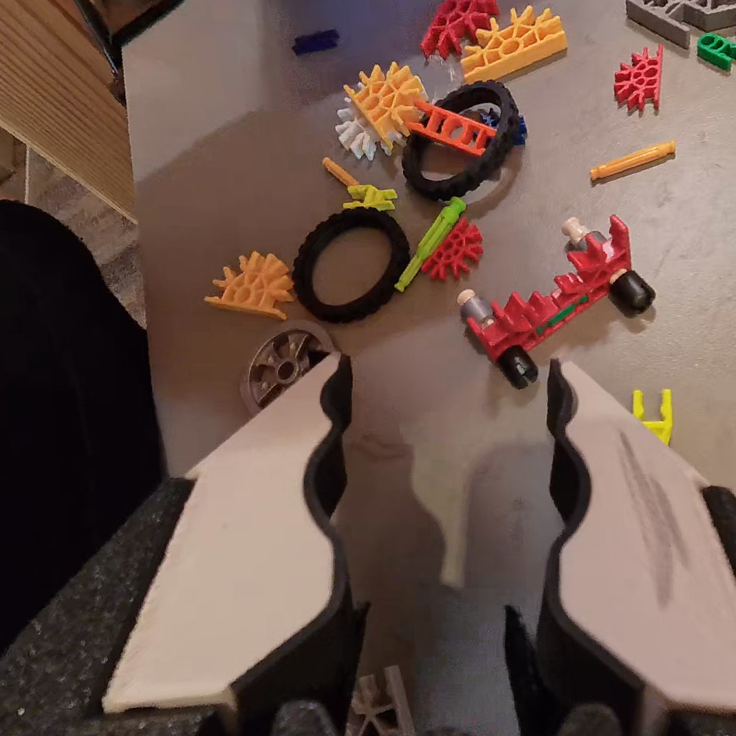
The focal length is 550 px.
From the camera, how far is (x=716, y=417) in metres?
0.130

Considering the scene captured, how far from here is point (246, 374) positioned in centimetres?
20.7

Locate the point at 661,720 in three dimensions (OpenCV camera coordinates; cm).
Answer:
(3.3, 4.0, 5.5)

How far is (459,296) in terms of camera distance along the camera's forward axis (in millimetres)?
174

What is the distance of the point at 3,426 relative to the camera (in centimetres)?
19.1

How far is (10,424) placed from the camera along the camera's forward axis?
193 millimetres

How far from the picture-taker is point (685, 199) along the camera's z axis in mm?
157

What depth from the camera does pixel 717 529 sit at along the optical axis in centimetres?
7.4

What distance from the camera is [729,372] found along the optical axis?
0.133 meters

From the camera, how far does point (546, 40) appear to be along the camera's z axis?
199 millimetres

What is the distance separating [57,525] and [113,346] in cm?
8.3

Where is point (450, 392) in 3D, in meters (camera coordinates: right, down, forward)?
(0.028, 0.009, 0.171)

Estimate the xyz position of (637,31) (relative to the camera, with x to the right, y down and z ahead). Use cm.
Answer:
(9.5, -11.4, 18.9)
